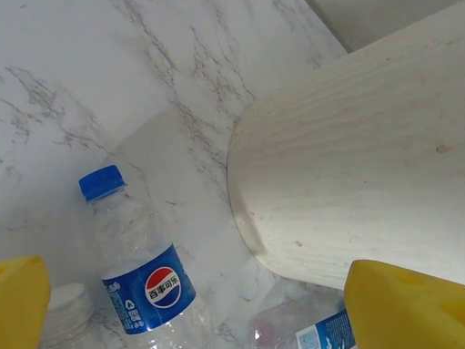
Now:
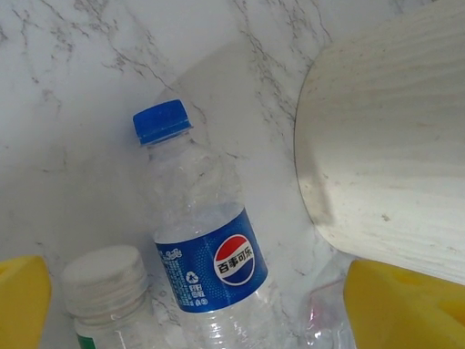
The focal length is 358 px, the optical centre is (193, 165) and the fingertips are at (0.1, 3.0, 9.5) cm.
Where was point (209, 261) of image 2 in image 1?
[142, 289]
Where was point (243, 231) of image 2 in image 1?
[169, 264]
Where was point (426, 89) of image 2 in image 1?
[308, 140]
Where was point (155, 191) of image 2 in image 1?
[98, 238]
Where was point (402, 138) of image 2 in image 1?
[298, 179]
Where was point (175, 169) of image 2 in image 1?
[113, 219]
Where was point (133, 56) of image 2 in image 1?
[78, 132]
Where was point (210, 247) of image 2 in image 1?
[142, 278]
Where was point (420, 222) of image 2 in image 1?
[323, 245]
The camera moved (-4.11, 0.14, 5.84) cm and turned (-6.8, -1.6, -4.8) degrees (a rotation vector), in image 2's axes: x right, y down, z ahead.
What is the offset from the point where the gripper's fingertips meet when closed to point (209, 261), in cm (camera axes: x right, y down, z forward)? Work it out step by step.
Match in image 1: (142, 289)
Lens distortion: small
With the camera's turn undone = (142, 289) rotated by (6.8, 1.6, 4.8) degrees = (146, 239)
Disparity in x = 146 - 209 = -63 px
Pixels from centre = 146 - 193 = -47 px
Depth = (focal length · move right - pixels from centre · move ahead) / disparity = (358 · (-4.11) - (-47) · 5.84) / (-63) = (-1471.38 - (-274.48)) / (-63) = -1196.9 / (-63) = 19.0 cm
Right of the camera = (x - centre x) · depth / focal length = (209 - 193) · 19.0 / 358 = 0.8 cm
Down from the camera = (y - centre y) · depth / focal length = (261 - 165) · 19.0 / 358 = 5.1 cm
Offset = (right, down, depth) - fingertips = (0.8, 5.1, 19.0) - (0.1, 3.0, 9.5) = (0.7, 2.1, 9.5) cm
Is that point where the fingertips would close? no
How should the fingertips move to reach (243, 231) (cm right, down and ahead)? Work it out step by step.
Match in image 1: (169, 264)
Lens distortion: small
With the camera's turn undone = (169, 264) rotated by (6.8, 1.6, 4.8) degrees = (173, 218)
Disparity in x = 173 - 243 = -70 px
Pixels from centre = 173 - 193 = -20 px
Depth = (focal length · move right - pixels from centre · move ahead) / disparity = (358 · (-4.11) - (-20) · 5.84) / (-70) = (-1471.38 - (-116.8)) / (-70) = -1354.58 / (-70) = 19.4 cm
Right of the camera = (x - centre x) · depth / focal length = (243 - 193) · 19.4 / 358 = 2.7 cm
Down from the camera = (y - centre y) · depth / focal length = (231 - 165) · 19.4 / 358 = 3.6 cm
Offset = (right, down, depth) - fingertips = (2.7, 3.6, 19.4) - (0.1, 3.0, 9.5) = (2.6, 0.6, 9.9) cm
Is that point where the fingertips would close? no
